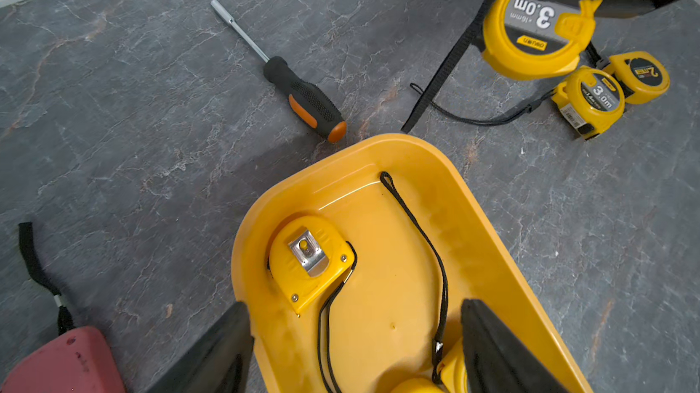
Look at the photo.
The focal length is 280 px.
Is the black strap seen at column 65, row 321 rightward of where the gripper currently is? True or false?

False

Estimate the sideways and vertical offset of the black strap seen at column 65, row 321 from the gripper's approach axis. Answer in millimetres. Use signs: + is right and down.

-201, 95

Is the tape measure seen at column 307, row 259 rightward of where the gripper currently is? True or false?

False

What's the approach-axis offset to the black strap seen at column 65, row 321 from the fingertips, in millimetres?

65

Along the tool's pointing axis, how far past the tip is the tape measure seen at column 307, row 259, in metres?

0.092

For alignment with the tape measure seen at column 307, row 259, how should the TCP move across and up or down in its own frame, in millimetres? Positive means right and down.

-34, 68

